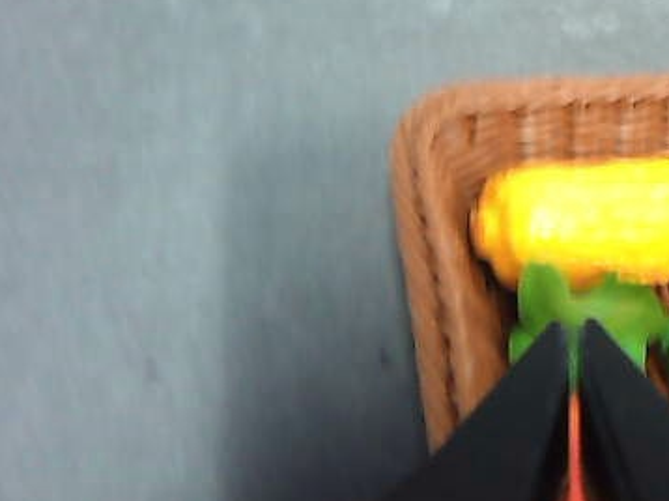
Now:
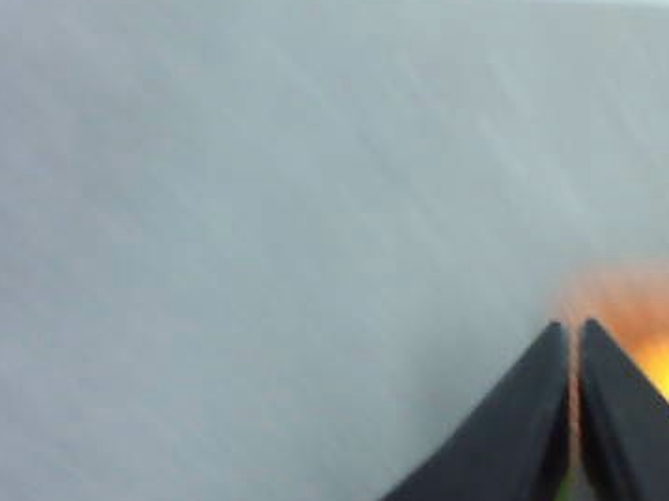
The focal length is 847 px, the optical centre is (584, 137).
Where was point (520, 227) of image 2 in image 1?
[356, 2]
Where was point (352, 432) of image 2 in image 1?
[138, 249]
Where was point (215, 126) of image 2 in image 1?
out of view
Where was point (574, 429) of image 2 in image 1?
on the gripper
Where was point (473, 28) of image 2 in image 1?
out of view
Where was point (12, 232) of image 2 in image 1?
out of view
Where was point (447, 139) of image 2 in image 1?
out of view
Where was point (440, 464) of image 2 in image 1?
on the gripper
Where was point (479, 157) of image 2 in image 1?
out of view
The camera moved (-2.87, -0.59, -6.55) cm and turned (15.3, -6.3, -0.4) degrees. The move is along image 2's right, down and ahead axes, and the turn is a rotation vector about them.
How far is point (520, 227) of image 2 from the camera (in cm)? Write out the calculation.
Match in image 1: (356, 2)
Lens distortion: small
Corrected for the turn = (356, 2) rotated by (-15.3, 6.3, 0.4) degrees = (455, 229)
Disparity in x = 455 - 520 = -65 px
Pixels from centre = 455 - 584 = -129 px
Depth = (focal length × move right - pixels from centre × move ahead) / disparity = (847 × (-2.87) - (-129) × (-6.55)) / (-65) = (-2430.89 - 844.95) / (-65) = -3275.84 / (-65) = 50.4 cm
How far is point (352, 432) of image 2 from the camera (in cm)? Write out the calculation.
Match in image 1: (138, 249)
Lens distortion: small
Corrected for the turn = (138, 249) rotated by (-15.3, 6.3, 0.4) degrees = (223, 478)
Disparity in x = 223 - 352 = -129 px
Pixels from centre = 223 - 584 = -361 px
Depth = (focal length × move right - pixels from centre × move ahead) / disparity = (847 × (-2.87) - (-361) × (-6.55)) / (-129) = (-2430.89 - 2364.55) / (-129) = -4795.44 / (-129) = 37.2 cm
